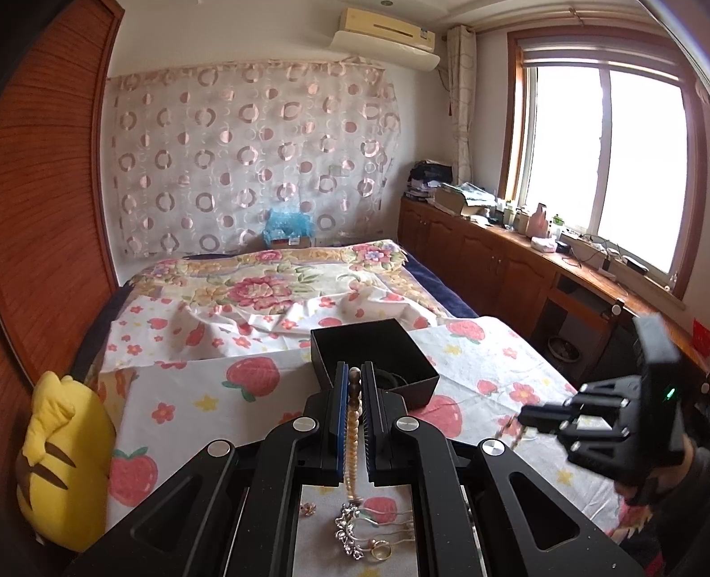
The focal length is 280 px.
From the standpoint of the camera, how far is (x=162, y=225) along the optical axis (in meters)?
1.664

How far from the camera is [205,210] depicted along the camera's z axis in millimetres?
1767

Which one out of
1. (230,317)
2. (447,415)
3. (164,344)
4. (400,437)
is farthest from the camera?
(230,317)

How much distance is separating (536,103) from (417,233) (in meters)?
1.515

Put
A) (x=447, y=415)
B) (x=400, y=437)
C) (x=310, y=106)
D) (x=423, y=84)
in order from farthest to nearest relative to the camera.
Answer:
(x=423, y=84) > (x=310, y=106) > (x=447, y=415) > (x=400, y=437)

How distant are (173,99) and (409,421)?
2.245 m

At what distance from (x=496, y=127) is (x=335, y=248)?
1.587 m

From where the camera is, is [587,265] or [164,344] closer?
[164,344]

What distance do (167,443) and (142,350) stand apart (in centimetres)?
56.3

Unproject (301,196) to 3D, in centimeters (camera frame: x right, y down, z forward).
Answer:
(-41.7, -71.6, 204.2)

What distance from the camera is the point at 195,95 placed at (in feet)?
4.387

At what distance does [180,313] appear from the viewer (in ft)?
2.733

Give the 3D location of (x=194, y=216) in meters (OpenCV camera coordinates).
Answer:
(-1.189, -0.546, 1.749)

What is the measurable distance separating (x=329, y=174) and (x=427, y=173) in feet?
2.553

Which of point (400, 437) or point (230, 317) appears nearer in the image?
point (400, 437)

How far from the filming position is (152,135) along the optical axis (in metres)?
1.335

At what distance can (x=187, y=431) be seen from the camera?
0.251 meters

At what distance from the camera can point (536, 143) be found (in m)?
1.524

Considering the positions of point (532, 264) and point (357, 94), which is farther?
point (357, 94)

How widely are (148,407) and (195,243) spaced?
1.905 metres

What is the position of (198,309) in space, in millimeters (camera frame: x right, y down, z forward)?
(-592, 73, 924)

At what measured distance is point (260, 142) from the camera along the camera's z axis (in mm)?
1711

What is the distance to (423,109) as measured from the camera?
199.0 centimetres
